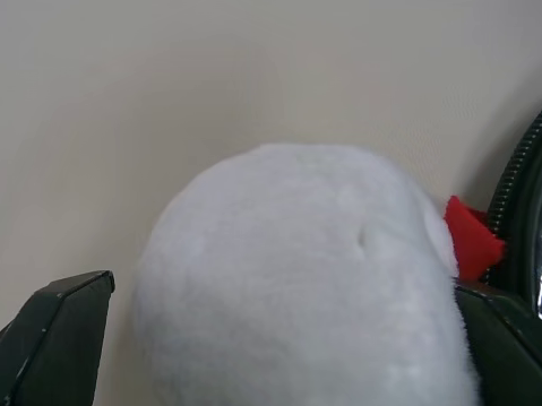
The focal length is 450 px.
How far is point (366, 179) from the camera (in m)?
0.087
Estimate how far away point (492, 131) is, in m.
0.126
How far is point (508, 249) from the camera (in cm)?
10.4
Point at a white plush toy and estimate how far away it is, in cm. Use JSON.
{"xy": [302, 314], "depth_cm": 7.3}
